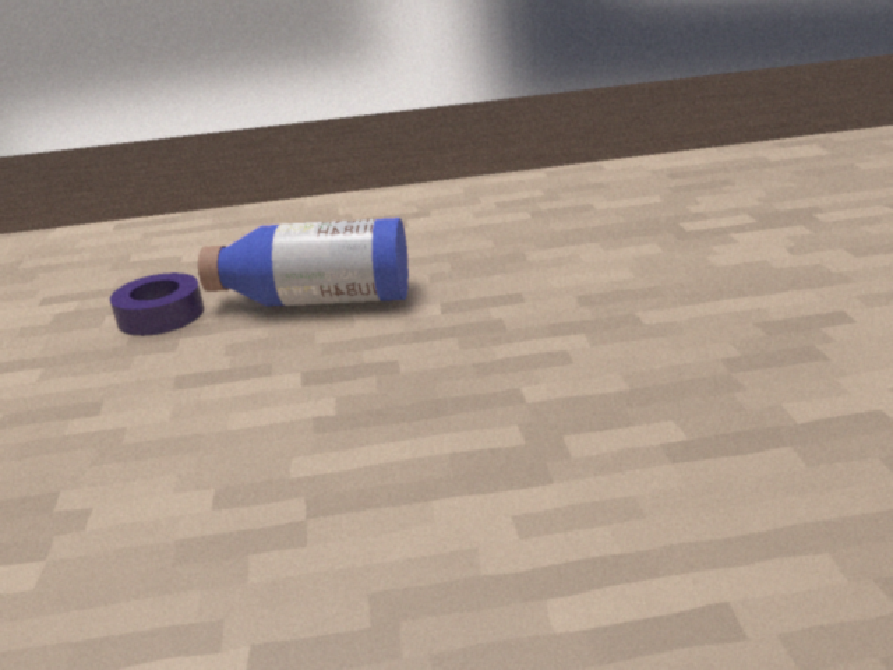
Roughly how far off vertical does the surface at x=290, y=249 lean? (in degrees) 45°
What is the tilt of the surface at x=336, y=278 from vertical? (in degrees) 0°
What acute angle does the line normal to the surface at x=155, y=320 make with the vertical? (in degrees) 90°
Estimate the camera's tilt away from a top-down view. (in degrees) 62°
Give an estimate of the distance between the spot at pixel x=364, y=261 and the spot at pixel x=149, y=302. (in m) 0.14 meters
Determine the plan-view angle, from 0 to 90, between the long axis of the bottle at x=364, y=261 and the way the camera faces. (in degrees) 84°
